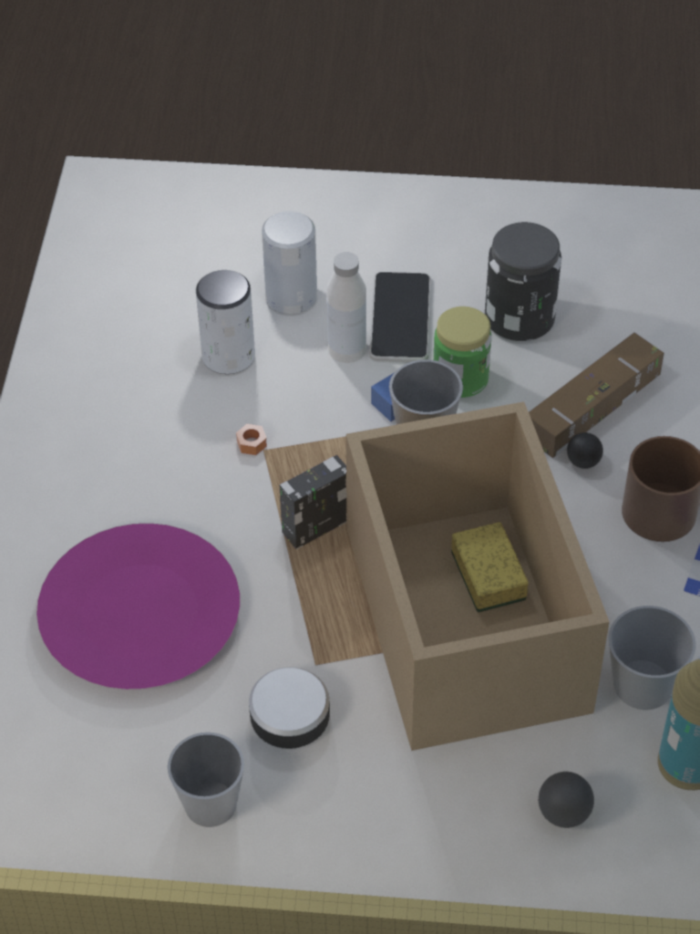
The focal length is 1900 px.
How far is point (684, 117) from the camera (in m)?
3.609
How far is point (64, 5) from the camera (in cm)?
384.2
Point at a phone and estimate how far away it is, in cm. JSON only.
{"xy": [400, 316], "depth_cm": 238.0}
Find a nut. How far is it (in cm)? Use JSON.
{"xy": [252, 445], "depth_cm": 223.6}
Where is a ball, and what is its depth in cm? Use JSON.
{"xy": [566, 799], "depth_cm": 189.3}
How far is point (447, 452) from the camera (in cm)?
208.9
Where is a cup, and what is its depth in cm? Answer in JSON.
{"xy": [425, 390], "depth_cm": 224.2}
